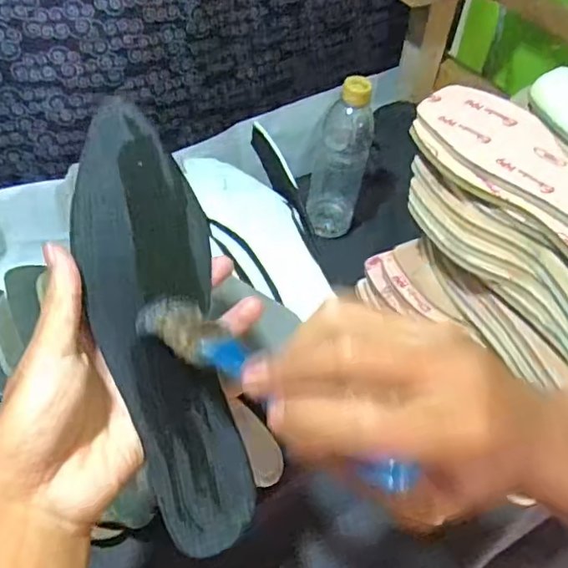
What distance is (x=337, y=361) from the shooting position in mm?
202

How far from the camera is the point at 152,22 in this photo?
681mm

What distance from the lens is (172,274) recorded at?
1.035ft

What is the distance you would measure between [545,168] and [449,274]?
122mm

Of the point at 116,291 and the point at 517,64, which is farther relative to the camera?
the point at 517,64

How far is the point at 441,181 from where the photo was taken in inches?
18.44

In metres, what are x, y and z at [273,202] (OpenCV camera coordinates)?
(-0.011, -0.088, 0.630)

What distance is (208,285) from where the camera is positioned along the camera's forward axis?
32.7 centimetres

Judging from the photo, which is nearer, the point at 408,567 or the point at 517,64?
the point at 408,567

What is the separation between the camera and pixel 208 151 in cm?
84.8

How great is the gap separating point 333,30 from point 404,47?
0.416 ft

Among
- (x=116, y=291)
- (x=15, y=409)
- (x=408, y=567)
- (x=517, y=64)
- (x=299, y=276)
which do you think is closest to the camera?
(x=15, y=409)

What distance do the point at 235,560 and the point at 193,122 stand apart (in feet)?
1.864

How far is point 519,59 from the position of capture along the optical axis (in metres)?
1.077

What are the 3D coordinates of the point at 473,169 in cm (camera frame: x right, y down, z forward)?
(14.1, -8.6, 43.6)

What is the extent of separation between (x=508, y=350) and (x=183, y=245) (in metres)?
0.291

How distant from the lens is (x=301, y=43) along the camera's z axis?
851 millimetres

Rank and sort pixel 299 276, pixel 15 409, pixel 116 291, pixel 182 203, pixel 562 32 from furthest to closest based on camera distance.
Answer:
1. pixel 562 32
2. pixel 299 276
3. pixel 182 203
4. pixel 116 291
5. pixel 15 409

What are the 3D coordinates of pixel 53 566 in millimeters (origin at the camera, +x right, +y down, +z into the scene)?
(-100, 122, 252)

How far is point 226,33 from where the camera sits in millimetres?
758

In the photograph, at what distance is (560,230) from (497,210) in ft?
0.155

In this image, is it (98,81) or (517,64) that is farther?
(517,64)

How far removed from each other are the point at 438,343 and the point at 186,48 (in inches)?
24.64
